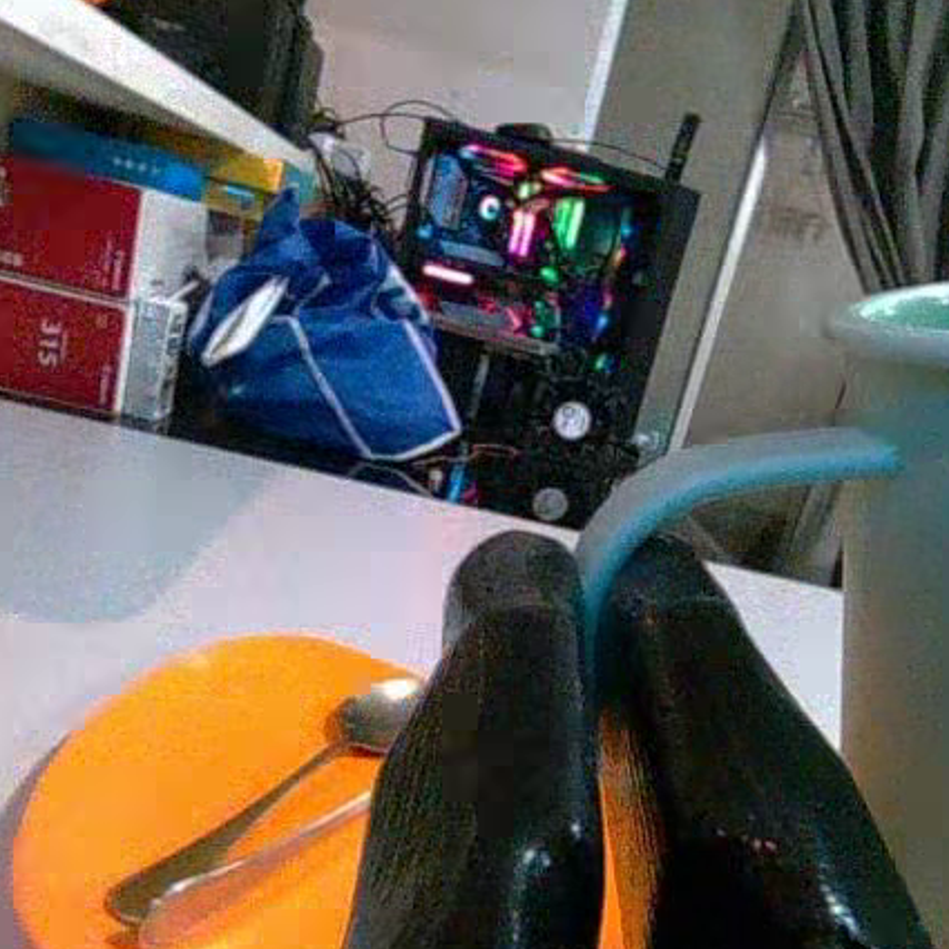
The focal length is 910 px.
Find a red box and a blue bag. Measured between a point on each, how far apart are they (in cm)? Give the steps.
Red box: pixel (52, 286), depth ≈ 81.9 cm
Blue bag: pixel (320, 338), depth ≈ 89.5 cm
Gap across the image ≈ 23.0 cm
Depth gap = 89.5 - 81.9 = 7.6 cm
Straight-line distance = √(gap across the image² + depth gap²) = √(23.0² + 7.6²) = 24.2 cm
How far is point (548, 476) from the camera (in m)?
1.122
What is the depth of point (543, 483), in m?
1.124
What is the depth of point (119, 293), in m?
0.823
